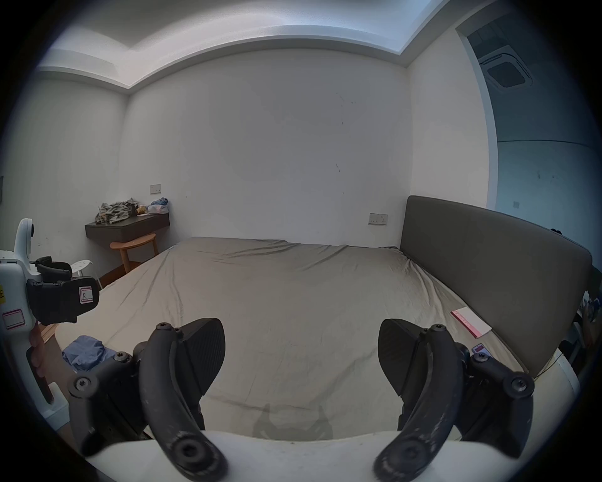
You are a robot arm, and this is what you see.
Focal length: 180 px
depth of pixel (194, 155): 4 feet
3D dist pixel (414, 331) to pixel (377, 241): 5 feet
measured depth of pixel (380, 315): 2 feet
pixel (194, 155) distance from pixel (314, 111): 4 feet
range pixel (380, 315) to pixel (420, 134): 5 feet
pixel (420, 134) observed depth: 4 feet
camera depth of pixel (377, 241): 5 feet
